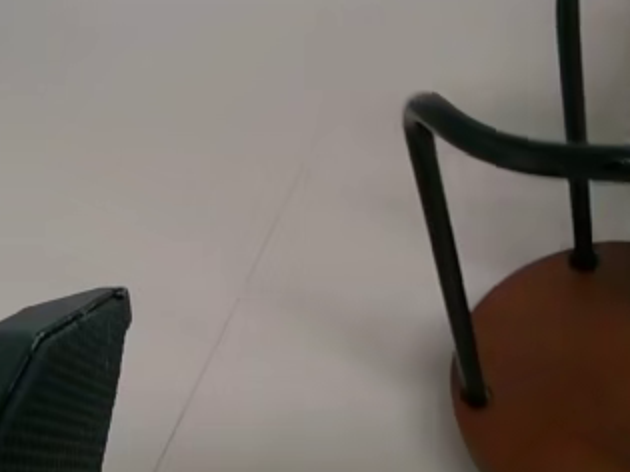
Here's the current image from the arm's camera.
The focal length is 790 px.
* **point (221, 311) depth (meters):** 0.327
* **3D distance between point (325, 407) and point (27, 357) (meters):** 0.213
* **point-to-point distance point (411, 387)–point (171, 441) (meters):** 0.089
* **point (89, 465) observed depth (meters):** 0.084
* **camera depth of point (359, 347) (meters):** 0.293
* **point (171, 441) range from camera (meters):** 0.285
